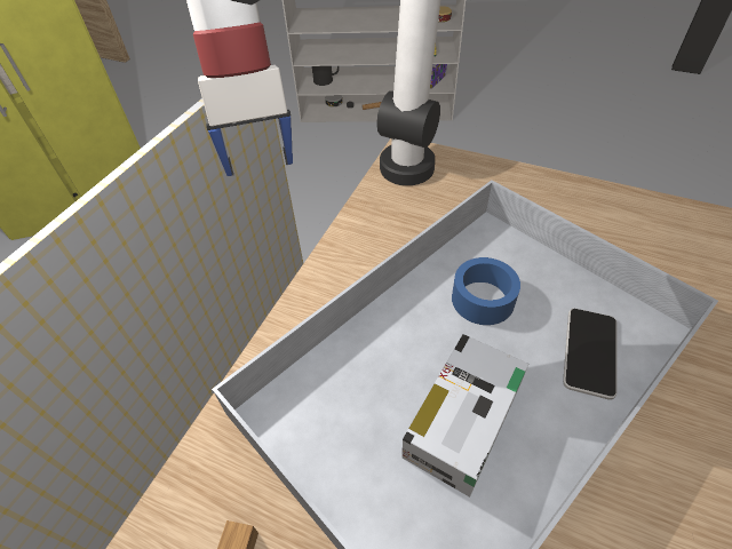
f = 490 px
<question>what is distance between the box seen at <463, 413> and the phone seen at <590, 353>
Round it.</question>
<answer>~0.25 metres.</answer>
<question>Need depth of point <429, 506> from the camera. Round it.</question>
<answer>~0.61 metres.</answer>
<question>Taking depth into account, what's the distance between point <459, 447> and point <410, 329>? Round it.</question>
<answer>~0.23 metres.</answer>
